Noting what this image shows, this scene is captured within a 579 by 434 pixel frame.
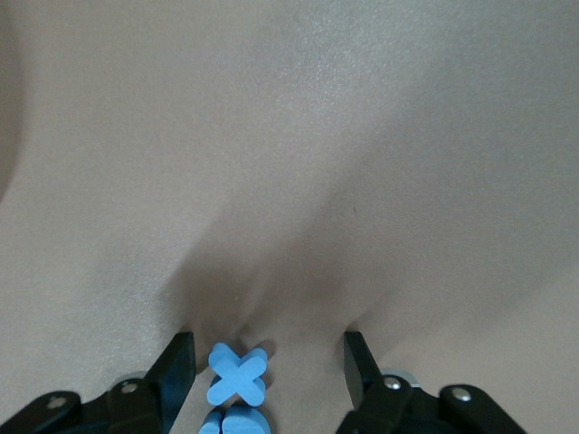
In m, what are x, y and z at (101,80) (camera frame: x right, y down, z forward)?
(-0.077, -0.056, 0.140)

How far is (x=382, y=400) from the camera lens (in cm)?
10.2

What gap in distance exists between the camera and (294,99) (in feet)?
0.461

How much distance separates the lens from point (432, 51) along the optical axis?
5.42 inches

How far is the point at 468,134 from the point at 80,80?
0.159 metres

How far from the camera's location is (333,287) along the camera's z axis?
0.149m

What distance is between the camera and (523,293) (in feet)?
0.487

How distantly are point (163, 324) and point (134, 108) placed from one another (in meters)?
0.092

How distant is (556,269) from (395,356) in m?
0.078

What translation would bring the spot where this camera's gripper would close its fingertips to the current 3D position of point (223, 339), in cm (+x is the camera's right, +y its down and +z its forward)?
(-1.9, -0.7, -1.2)

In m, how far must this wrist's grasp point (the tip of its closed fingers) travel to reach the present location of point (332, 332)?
0.033

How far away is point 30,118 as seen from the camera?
14.2 centimetres

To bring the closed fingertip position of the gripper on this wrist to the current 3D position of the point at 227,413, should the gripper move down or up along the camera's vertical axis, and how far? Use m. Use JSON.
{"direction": "down", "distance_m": 0.024}

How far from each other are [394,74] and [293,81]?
0.041 metres

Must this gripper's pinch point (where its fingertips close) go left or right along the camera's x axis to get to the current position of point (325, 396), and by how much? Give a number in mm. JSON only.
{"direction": "right", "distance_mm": 26}

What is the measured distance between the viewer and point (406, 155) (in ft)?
0.467

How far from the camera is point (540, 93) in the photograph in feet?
0.456

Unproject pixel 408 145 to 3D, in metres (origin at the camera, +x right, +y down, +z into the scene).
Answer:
(0.048, -0.030, 0.142)

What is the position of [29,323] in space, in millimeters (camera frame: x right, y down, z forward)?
(-115, 46, 152)

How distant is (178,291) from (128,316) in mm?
25

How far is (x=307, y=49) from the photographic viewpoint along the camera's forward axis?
0.453ft

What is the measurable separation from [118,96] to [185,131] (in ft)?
0.101
